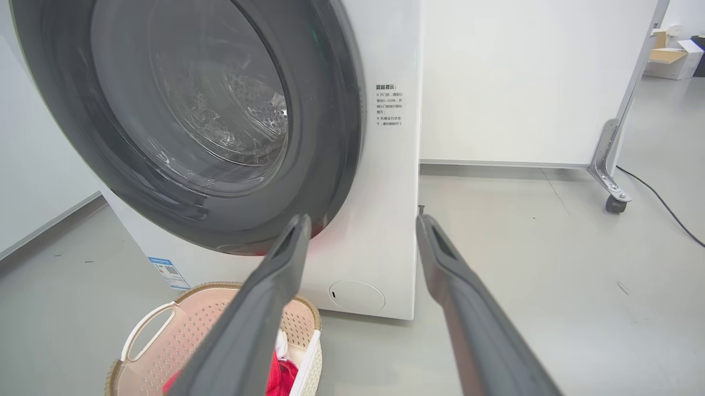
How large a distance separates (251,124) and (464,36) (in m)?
0.684

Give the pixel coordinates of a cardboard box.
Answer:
[672, 55]

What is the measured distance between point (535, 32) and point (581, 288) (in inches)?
26.13

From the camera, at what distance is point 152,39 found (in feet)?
1.141

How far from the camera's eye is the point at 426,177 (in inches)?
41.00

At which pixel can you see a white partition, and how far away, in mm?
[523, 77], 756 mm

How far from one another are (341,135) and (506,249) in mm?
607

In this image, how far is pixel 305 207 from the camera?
361mm

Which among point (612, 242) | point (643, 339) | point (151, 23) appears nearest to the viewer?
point (151, 23)

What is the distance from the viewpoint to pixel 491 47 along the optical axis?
2.408ft

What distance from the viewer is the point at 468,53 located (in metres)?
0.757

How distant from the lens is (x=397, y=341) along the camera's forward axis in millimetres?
528

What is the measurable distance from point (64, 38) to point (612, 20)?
111.0cm

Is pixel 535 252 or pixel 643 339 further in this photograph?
pixel 535 252

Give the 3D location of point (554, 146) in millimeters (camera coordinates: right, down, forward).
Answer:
(655, -236, 846)

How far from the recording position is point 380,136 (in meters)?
0.324

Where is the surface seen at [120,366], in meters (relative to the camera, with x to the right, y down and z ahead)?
(-0.339, 0.217, 0.379)

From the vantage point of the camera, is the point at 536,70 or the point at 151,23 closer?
the point at 151,23

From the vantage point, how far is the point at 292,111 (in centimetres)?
30.8

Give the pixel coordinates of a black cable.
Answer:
(660, 198)
